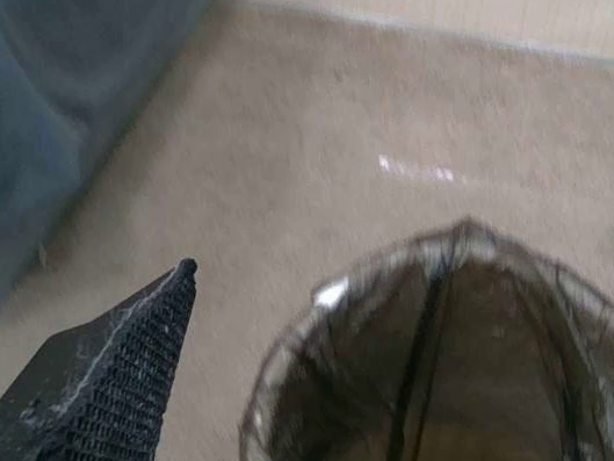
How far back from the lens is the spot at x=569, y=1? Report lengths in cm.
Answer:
about 100.3 cm
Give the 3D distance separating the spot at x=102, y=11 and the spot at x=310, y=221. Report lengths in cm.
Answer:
about 29.8 cm
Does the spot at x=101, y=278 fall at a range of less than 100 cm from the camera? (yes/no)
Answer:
yes
